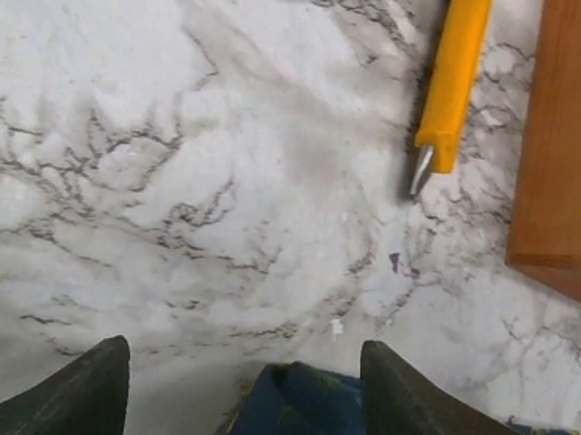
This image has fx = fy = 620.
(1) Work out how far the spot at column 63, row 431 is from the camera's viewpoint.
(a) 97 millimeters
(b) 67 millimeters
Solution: (a)
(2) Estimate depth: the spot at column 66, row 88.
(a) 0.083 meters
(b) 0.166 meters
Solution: (b)
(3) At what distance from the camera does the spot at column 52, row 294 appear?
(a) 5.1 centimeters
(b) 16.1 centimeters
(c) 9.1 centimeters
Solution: (b)
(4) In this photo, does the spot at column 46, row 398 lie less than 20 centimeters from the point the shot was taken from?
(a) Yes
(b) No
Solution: (a)
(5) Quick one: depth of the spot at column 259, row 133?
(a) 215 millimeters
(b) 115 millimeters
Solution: (a)
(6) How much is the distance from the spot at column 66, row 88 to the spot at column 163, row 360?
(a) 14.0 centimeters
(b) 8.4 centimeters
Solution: (b)
